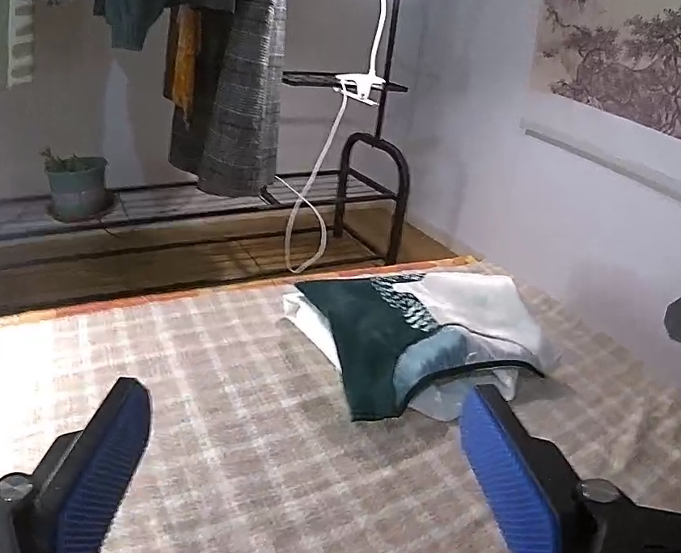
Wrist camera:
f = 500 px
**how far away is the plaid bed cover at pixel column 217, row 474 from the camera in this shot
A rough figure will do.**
Close to 41cm.

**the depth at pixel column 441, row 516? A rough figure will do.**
Approximately 40cm.

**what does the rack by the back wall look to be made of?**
Dark metal tubing

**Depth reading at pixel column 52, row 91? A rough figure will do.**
The camera is 113cm from pixel column 52, row 91.

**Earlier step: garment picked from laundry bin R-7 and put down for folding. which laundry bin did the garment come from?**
It came from bin R-7.

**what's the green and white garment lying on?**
It's on a beige and white plaid cover.

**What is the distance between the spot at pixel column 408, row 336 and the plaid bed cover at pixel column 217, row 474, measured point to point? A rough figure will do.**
About 25cm.

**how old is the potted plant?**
Can't tell from a photo

